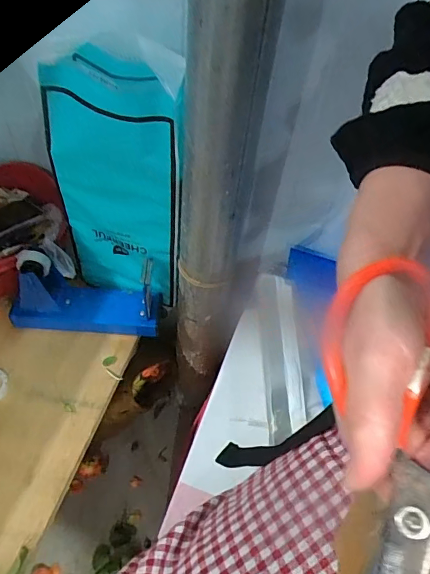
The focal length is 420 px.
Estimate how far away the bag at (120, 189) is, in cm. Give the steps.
Edge pixels: (108, 50), (101, 287)
True size ≈ 28.5 cm
Size in the image = sqrt((108 - 101)^2 + (287 - 50)^2) = 237 px
Depth = focal length * true size / size in the image = 420 * 28.5 / 237 = 50.5 cm
